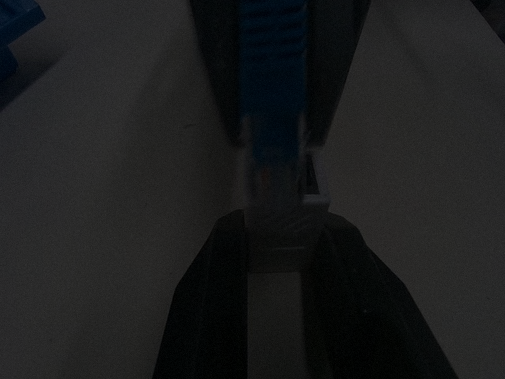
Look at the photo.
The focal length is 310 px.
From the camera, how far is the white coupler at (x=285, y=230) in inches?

3.0

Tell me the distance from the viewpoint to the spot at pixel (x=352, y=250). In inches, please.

2.7

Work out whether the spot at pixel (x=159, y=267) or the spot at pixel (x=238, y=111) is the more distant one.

spot at pixel (x=159, y=267)

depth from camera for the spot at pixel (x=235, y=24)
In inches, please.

2.5

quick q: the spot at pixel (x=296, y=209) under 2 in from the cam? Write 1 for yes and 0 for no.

0

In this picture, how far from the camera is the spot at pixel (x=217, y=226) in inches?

3.0

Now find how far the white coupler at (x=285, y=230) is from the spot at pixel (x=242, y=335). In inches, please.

1.0

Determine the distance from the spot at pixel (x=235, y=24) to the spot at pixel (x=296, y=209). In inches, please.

1.6

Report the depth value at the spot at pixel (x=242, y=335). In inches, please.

2.4

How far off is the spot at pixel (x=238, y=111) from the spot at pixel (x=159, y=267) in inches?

2.3

